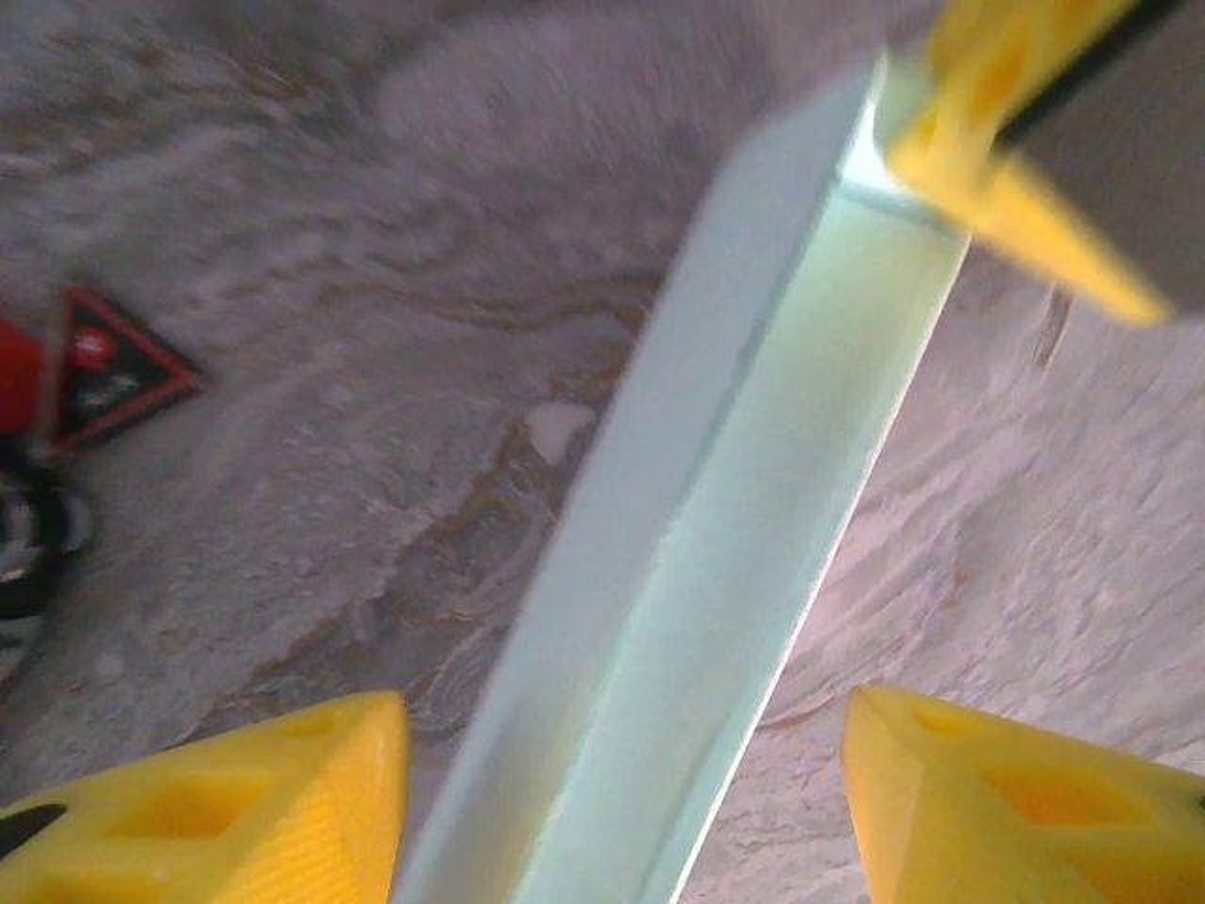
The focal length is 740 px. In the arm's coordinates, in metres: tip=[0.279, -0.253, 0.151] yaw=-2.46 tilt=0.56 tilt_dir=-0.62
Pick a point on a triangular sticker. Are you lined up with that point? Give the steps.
Triangular sticker: at (123, 375)
Where the gripper would land: (632, 713)
Gap right in the image ≈ -0.193 m
Gap up in the image ≈ 0.077 m
Image right, in the arm's axes = (cos(yaw), sin(yaw)) = (cos(-2.46), sin(-2.46)) = (-0.777, -0.630)
Image up, in the arm's axes = (-sin(yaw), cos(yaw)) = (0.630, -0.777)
Move = gap right * image right + gap up * image up = -0.193 * (-0.777, -0.630) + 0.077 * (0.630, -0.777) = (0.198, 0.062) m
Goal = tip + move = (0.279, -0.253) + (0.198, 0.062) = (0.477, -0.191) m
Length of the move = sqrt(0.198^2 + 0.062^2) = 0.207 m
Lined up (within 0.02 m)? 0.207 >= 0.02, so no
